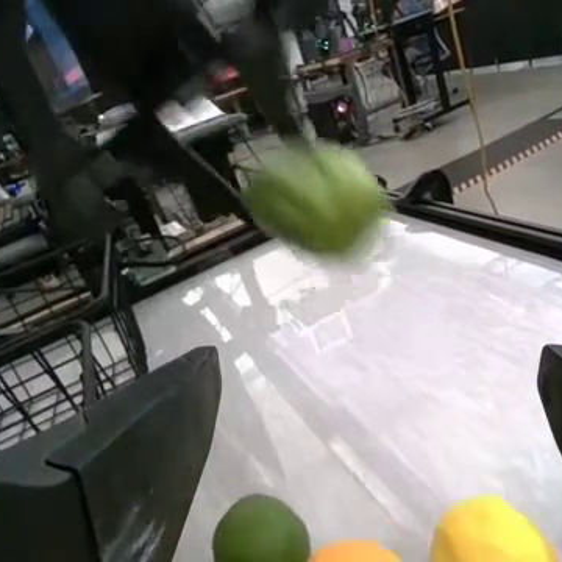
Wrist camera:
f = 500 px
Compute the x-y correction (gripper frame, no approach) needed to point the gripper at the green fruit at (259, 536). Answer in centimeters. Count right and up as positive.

-4.5, -13.7

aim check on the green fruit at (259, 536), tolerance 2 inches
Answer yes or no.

No.

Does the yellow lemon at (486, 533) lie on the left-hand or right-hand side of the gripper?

right

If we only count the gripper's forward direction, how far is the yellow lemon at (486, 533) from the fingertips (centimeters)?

5.5

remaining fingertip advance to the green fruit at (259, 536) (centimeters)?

8.2

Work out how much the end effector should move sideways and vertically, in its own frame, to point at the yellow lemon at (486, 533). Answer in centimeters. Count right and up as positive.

5.0, -10.6

